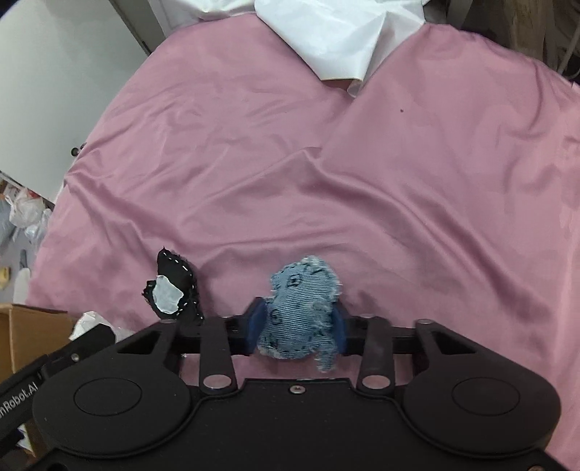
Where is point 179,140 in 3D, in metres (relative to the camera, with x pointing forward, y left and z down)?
(0.236, 0.116, -0.096)

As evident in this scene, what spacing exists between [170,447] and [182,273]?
0.460 ft

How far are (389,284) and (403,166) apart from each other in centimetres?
8.3

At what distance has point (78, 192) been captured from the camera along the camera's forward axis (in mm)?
253

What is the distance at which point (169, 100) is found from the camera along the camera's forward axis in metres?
0.263

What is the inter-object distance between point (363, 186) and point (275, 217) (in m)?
0.063

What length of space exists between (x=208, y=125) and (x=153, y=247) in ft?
0.409

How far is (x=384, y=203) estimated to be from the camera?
0.166 m

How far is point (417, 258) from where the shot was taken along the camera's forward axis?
0.502 ft

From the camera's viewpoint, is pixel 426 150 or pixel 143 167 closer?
pixel 426 150

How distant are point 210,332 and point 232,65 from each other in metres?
0.292

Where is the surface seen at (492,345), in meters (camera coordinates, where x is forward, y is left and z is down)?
(0.123, -0.118, 0.065)

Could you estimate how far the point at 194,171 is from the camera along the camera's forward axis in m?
0.217

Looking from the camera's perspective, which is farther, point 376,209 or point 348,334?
point 376,209

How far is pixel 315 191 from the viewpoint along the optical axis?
0.185 m

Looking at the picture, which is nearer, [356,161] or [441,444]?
[441,444]

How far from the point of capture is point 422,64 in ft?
0.657

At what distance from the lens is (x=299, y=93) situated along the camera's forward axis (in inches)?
8.71

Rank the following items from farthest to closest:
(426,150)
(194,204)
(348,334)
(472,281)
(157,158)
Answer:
(157,158), (194,204), (426,150), (472,281), (348,334)

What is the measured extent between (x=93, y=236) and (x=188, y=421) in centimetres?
26.4

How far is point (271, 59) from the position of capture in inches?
9.65

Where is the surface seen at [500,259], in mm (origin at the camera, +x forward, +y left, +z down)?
(134, -126, 13)

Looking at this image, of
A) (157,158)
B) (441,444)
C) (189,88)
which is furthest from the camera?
(189,88)
